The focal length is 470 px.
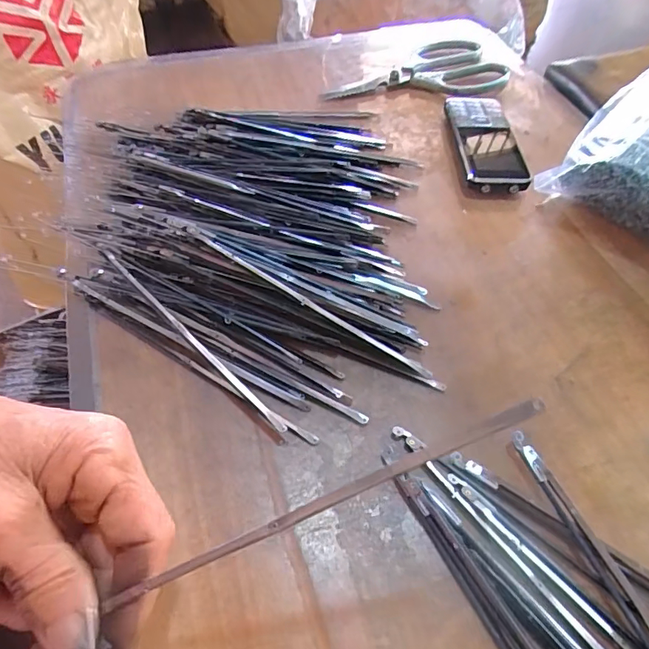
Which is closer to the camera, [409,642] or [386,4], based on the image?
[409,642]

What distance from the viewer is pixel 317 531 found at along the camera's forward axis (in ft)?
0.78

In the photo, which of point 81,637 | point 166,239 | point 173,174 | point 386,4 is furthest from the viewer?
point 386,4

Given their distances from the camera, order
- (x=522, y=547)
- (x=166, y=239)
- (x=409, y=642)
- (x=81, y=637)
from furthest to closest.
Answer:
1. (x=166, y=239)
2. (x=522, y=547)
3. (x=409, y=642)
4. (x=81, y=637)

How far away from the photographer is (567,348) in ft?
1.00

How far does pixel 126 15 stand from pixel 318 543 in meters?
0.79

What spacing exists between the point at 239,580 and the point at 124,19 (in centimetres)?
79.5

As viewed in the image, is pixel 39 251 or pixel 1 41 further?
pixel 39 251

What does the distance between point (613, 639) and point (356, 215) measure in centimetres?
29.1

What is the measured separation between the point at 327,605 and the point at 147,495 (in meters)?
0.10

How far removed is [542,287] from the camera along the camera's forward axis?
0.34 metres

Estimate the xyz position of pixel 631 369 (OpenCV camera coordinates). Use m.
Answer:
(0.195, 0.028, 0.298)

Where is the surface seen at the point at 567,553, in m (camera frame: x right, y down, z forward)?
(0.120, 0.113, 0.232)

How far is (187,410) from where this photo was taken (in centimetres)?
27.4

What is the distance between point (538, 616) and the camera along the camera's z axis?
217mm

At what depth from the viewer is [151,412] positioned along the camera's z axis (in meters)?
0.28

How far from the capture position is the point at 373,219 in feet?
1.19

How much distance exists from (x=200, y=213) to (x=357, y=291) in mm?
129

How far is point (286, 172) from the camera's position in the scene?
1.228ft

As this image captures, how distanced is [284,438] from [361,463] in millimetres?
45

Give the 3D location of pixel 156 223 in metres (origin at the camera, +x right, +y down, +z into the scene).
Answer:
(-0.115, -0.069, 0.320)

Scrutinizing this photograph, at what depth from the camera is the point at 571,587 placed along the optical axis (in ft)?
0.74

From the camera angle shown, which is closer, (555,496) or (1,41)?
(555,496)
